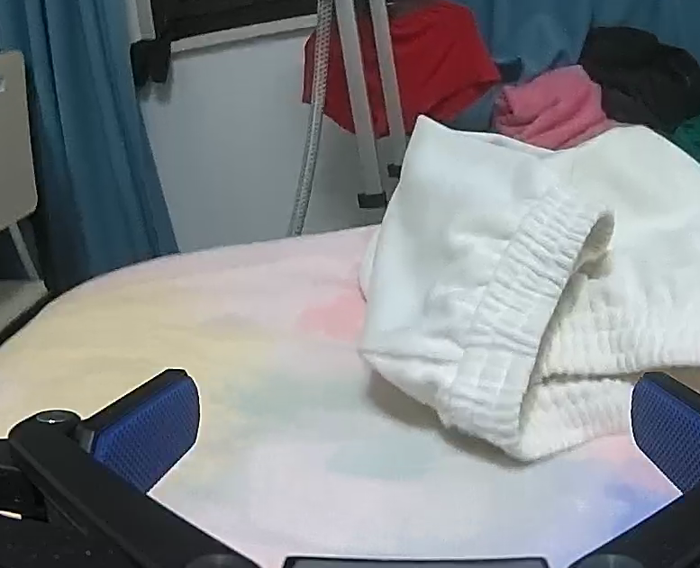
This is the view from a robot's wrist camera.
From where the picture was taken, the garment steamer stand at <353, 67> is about 1.1 meters away.
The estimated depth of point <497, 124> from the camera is 1.4 meters.
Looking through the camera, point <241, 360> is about 0.5 meters away.
